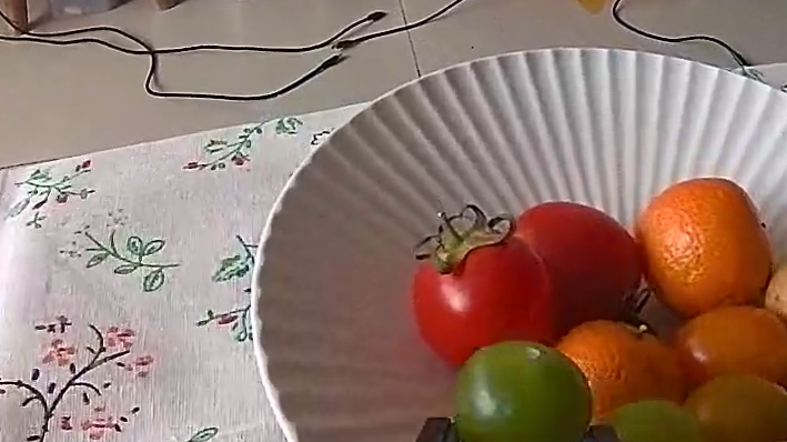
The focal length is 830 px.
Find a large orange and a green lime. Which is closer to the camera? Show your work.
Large orange: pixel (702, 245), depth ≈ 22.2 cm
Green lime: pixel (522, 404), depth ≈ 14.9 cm
Comparison: 14.9 < 22.2
Closer: green lime
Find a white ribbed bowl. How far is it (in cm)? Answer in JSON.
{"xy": [344, 224], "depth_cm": 22.4}
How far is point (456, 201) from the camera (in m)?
0.249
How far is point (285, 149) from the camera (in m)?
0.300
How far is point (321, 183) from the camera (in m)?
0.226
